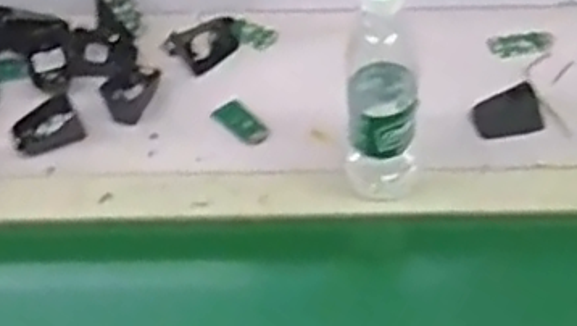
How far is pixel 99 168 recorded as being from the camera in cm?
91.8

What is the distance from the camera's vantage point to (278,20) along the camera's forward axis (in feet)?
3.525

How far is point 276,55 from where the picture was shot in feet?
3.343

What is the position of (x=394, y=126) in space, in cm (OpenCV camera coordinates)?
(8.9, -3.1, 79.1)

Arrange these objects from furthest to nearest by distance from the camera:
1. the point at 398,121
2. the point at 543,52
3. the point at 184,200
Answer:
the point at 543,52 → the point at 184,200 → the point at 398,121

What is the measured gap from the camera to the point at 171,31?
1041 mm

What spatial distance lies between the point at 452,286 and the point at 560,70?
0.977ft

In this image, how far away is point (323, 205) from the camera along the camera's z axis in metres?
0.876

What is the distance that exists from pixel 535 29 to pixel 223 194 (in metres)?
0.399

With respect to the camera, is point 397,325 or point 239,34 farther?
point 239,34

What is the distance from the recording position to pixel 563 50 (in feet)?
3.264

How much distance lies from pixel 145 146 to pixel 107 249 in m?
0.112

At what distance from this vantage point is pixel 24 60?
100.9cm

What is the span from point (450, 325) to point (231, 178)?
0.825 ft

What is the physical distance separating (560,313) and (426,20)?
36.9 cm

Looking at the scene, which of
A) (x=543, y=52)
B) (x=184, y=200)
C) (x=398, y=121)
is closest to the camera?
(x=398, y=121)

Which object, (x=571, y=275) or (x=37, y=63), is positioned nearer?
(x=571, y=275)

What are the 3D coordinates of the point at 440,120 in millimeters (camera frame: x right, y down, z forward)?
(150, -42, 917)

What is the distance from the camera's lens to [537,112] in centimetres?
92.3

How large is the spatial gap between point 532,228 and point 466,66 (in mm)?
208

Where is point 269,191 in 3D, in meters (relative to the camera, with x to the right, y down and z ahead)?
(-0.017, 0.027, 0.891)

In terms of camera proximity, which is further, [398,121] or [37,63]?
[37,63]

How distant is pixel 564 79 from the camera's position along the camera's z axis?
96.5 centimetres
